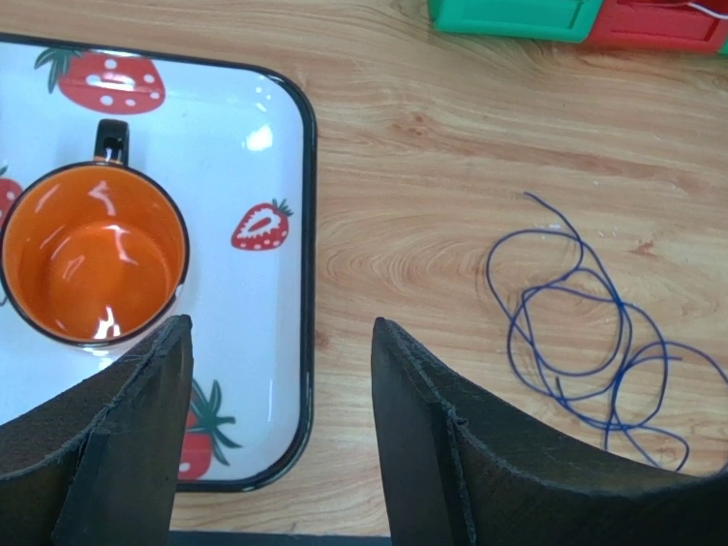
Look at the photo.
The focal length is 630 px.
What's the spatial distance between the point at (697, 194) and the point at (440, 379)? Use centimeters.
49.0 cm
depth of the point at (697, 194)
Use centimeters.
52.4 cm
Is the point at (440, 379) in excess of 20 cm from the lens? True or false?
False
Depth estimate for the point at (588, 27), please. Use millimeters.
475 mm
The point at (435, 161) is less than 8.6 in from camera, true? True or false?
False
